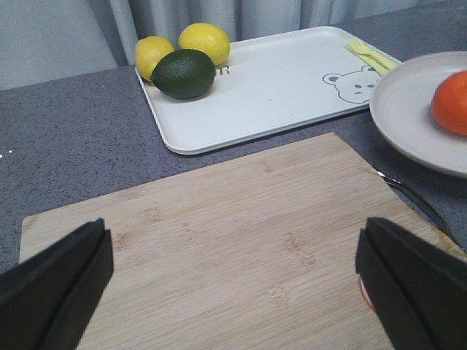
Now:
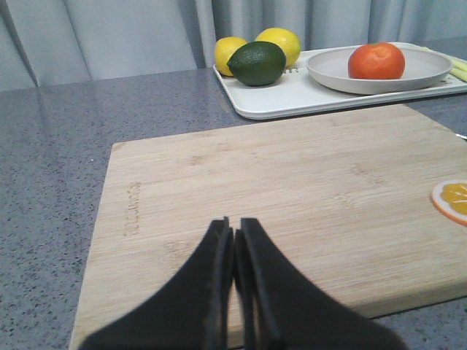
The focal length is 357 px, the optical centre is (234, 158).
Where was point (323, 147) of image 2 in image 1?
[257, 209]
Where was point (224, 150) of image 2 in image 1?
[153, 221]
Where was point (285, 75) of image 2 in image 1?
[216, 78]
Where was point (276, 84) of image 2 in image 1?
[208, 94]
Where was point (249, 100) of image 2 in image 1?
[179, 126]
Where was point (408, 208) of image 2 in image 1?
[339, 302]
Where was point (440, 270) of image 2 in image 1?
out of view
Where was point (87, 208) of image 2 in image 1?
hidden
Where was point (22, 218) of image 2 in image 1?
out of view
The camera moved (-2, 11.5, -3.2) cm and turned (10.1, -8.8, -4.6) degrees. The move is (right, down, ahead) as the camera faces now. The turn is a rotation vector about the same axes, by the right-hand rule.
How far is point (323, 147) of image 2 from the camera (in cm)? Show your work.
In image 1: (257, 209)
Lens distortion: small
Corrected for the turn = (257, 209) rotated by (-10.1, 8.8, 4.6) degrees = (308, 282)
Disparity in y = 282 − 147 = 135 px
Pixels from centre = 282 − 158 = 124 px
Depth = (focal length × move down − pixels from centre × move ahead) / disparity = (357 × 11.5 − 124 × (-3.2)) / 135 = (4105.5 − (-396.8)) / 135 = 4502.3 / 135 = 33.4 cm
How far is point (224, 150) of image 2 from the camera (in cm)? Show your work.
In image 1: (153, 221)
Lens distortion: small
Corrected for the turn = (153, 221) rotated by (-10.1, 8.8, 4.6) degrees = (199, 282)
Disparity in y = 282 − 150 = 132 px
Pixels from centre = 282 − 158 = 124 px
Depth = (focal length × move down − pixels from centre × move ahead) / disparity = (357 × 11.5 − 124 × (-3.2)) / 132 = (4105.5 − (-396.8)) / 132 = 4502.3 / 132 = 34.1 cm
